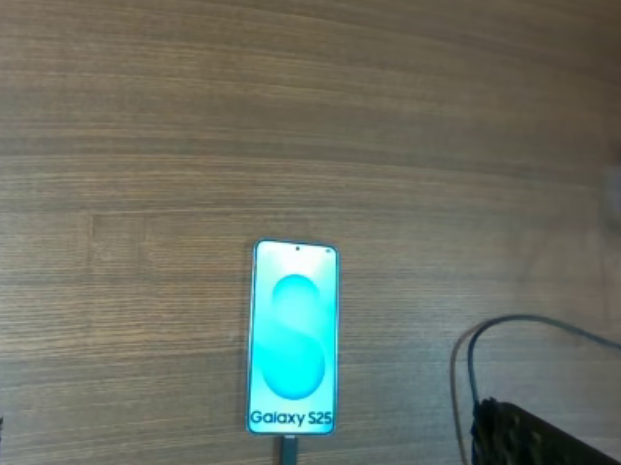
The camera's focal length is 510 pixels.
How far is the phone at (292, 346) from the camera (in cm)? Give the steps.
True size ≈ 14.6 cm
Edges: (291, 434), (294, 242)
Size in the image = √((294 - 291)² + (434 - 242)²) = 192 px
Distance from the camera = focal length × true size / size in the image = 510 × 14.6 / 192 = 38.8 cm
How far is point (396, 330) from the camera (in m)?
0.427
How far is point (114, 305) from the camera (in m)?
0.370
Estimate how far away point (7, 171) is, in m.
0.368
